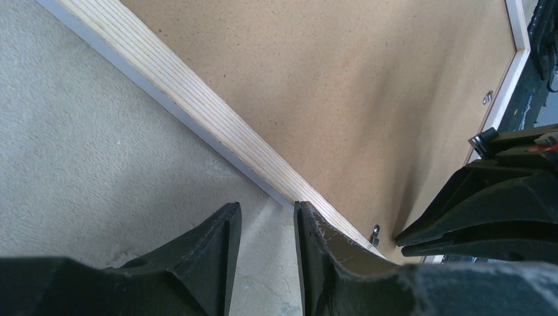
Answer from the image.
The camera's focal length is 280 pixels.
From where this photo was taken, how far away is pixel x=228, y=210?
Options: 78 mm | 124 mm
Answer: 124 mm
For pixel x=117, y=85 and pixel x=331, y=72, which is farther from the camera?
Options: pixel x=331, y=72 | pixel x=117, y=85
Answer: pixel x=331, y=72
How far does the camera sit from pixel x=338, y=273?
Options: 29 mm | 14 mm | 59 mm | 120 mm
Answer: 59 mm
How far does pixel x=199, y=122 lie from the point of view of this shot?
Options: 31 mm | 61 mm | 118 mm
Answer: 118 mm
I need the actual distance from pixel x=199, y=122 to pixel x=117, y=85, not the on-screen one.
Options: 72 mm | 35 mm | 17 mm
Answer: 35 mm
